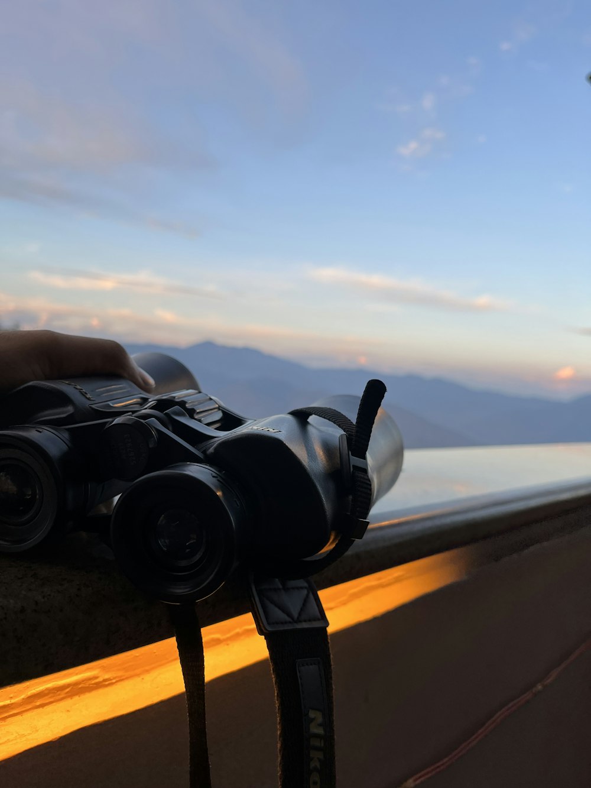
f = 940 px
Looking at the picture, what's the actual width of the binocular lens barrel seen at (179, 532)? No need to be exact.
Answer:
Probably around 4 cm.
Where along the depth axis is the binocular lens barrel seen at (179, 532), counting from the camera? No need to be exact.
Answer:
Roughly 29 cm from the viewpoint.
